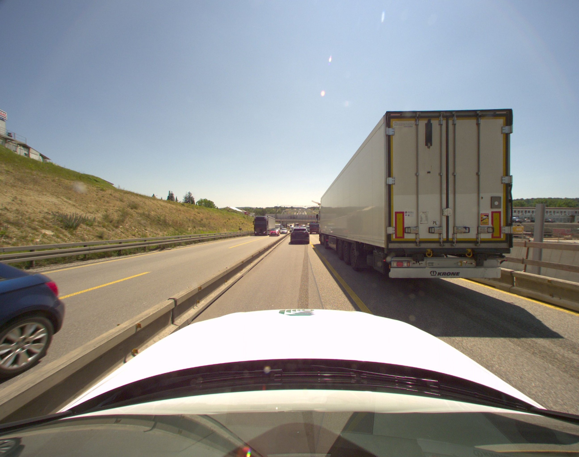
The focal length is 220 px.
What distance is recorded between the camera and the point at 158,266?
8847mm

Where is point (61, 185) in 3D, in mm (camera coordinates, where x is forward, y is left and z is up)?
(18742, 20104, 3540)

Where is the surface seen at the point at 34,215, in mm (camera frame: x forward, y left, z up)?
(13560, 16215, 729)

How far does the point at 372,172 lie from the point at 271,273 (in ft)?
14.1

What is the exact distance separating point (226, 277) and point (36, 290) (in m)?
3.36

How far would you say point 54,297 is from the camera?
8.66 feet

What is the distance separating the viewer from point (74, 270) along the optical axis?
2.94 metres

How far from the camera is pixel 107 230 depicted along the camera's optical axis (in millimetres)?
17048

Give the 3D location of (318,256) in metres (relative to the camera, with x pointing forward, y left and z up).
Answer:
(11.60, -1.32, -1.53)

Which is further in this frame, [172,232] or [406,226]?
[172,232]

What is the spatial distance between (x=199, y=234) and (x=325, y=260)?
19762 millimetres

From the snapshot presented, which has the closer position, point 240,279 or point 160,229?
point 240,279

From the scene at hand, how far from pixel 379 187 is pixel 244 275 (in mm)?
4720

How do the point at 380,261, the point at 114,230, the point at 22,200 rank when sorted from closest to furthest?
the point at 380,261 → the point at 22,200 → the point at 114,230

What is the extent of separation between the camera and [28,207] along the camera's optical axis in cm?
1382

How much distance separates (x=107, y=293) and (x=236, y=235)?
32.5 meters

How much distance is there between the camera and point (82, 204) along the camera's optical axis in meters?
18.1

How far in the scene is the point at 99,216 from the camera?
18.1 m

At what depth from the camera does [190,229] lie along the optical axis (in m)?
29.6

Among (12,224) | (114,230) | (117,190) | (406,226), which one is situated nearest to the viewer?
(406,226)

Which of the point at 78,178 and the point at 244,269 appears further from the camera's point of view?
the point at 78,178

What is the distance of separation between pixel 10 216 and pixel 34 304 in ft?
53.8

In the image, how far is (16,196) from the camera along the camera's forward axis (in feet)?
46.2
